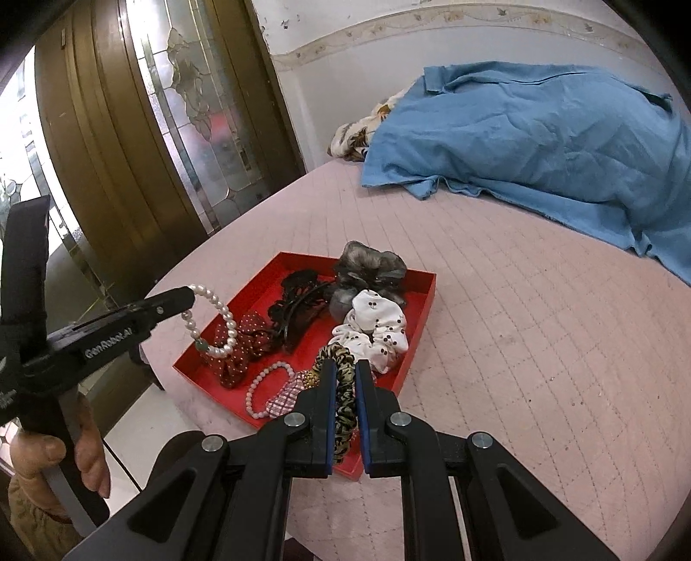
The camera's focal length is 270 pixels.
In this picture, how far from the camera is the spot at pixel 246,498? Give it in inches. 1.8 inches
Does the spot at pixel 261,506 fall at a range of less than 3 inches from the camera? (yes/no) Yes
Camera distance of the spot at pixel 160,352? Give it in inches. 14.2 inches
Along the viewing direction, how far away is the spot at pixel 452,275? Give it in inches. 13.3 inches
